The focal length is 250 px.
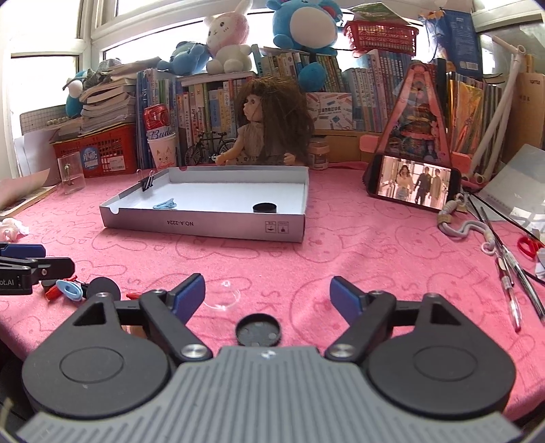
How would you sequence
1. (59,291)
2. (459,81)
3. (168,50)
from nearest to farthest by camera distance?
(59,291) → (459,81) → (168,50)

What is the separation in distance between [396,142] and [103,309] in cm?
47.3

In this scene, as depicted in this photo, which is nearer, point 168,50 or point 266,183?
point 266,183

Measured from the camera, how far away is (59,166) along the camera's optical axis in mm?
504

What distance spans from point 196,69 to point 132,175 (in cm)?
37.0

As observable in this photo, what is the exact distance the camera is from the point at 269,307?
20.1 centimetres

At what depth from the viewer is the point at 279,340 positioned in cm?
16.7

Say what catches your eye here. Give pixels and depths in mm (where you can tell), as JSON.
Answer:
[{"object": "clear suction cup", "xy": [224, 296]}, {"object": "black cap", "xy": [258, 329], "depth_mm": 176}, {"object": "binder clip", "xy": [148, 182], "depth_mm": 441}, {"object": "phone", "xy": [413, 184], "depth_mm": 379}]

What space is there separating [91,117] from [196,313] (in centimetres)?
74.4

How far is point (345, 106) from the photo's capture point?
1.888ft

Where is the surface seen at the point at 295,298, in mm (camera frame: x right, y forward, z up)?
(22, 210, -70)

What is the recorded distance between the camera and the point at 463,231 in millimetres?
287

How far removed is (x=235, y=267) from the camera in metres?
0.254

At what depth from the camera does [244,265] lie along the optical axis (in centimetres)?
25.6

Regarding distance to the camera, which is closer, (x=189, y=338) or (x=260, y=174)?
(x=189, y=338)

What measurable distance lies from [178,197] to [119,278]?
9.06 inches

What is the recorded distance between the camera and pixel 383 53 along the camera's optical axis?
52.2 centimetres

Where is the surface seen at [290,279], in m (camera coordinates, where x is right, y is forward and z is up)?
(0.019, 0.235, -0.059)
